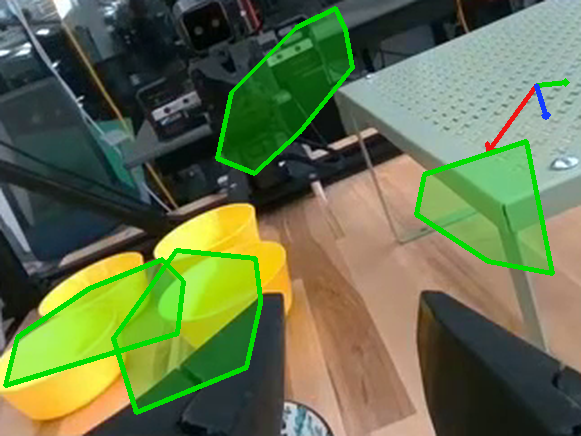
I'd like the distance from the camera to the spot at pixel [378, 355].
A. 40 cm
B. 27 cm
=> A
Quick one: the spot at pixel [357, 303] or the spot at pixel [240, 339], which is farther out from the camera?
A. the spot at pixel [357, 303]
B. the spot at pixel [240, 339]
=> A
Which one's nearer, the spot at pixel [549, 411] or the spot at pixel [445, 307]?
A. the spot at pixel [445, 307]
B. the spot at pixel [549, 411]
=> B
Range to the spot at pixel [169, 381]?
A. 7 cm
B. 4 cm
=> A
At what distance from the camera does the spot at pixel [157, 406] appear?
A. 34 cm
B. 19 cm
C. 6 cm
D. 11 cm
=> C
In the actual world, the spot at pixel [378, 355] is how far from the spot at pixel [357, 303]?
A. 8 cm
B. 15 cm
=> A
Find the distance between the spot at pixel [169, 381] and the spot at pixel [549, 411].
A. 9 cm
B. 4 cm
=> B
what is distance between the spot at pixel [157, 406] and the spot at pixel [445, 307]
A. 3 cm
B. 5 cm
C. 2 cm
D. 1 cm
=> B
